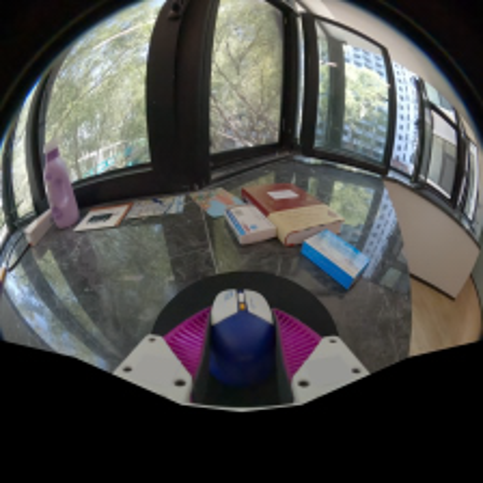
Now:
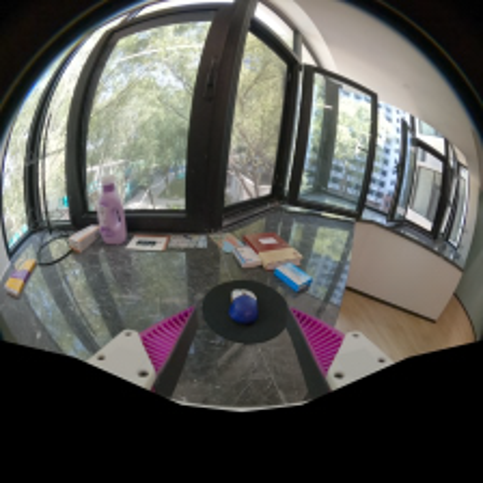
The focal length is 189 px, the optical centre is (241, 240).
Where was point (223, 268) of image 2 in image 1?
[206, 245]
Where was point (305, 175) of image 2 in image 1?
[319, 120]
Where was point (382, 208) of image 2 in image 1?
[403, 169]
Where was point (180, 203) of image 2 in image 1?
[146, 155]
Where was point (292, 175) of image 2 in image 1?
[302, 123]
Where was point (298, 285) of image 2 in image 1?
[352, 276]
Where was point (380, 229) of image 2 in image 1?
[406, 190]
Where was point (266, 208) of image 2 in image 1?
[274, 158]
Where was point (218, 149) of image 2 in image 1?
[193, 69]
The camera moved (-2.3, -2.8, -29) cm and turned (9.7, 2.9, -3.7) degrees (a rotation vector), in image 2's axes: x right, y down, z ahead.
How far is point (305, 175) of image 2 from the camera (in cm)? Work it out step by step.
In image 1: (319, 120)
Lens distortion: too large to triangulate
Estimated depth ≈ 124.8 cm
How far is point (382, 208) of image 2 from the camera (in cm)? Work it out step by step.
In image 1: (403, 169)
Lens distortion: too large to triangulate
Estimated depth ≈ 154.8 cm
